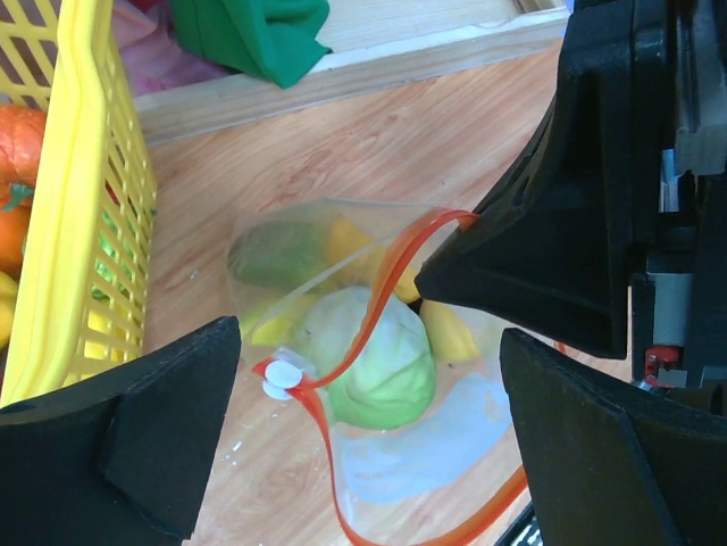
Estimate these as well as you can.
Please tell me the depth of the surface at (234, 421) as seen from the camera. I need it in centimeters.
37.1 centimeters
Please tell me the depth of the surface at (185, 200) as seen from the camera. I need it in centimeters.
41.0 centimeters
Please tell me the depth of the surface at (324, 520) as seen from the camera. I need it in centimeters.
36.5 centimeters
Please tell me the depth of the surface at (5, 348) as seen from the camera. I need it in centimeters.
30.2 centimeters
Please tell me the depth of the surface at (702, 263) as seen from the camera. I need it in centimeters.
9.0 centimeters
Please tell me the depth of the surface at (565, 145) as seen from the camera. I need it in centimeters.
9.4 centimeters
